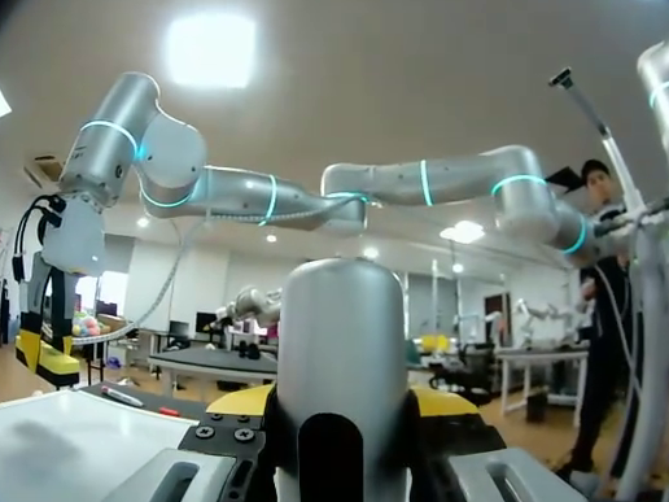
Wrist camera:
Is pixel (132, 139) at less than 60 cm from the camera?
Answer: Yes
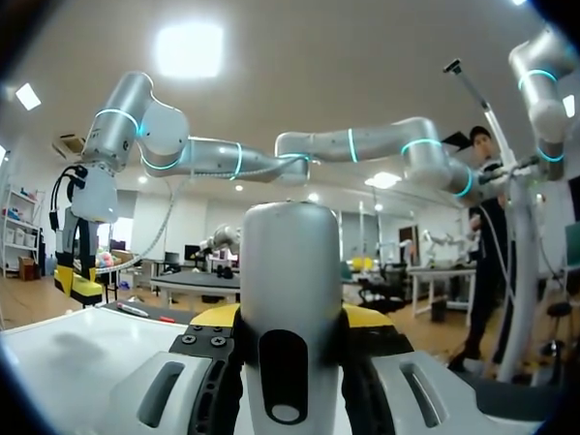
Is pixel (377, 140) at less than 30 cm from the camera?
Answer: No
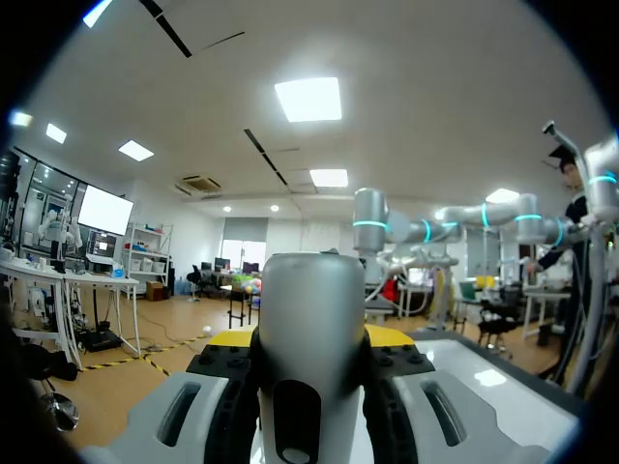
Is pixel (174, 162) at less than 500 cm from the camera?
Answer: Yes
